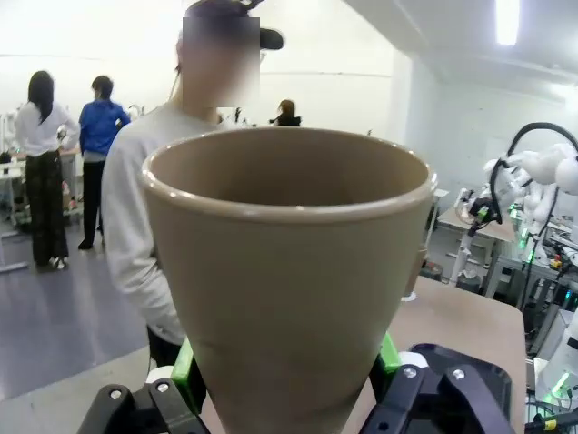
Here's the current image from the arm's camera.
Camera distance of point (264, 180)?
0.12 metres.
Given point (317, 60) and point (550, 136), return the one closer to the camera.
Point (550, 136).
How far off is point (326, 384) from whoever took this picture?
0.08 metres.
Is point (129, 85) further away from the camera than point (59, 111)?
Yes.
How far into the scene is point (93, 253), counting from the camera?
2.67 metres.
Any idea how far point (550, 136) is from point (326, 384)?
5.24 metres.
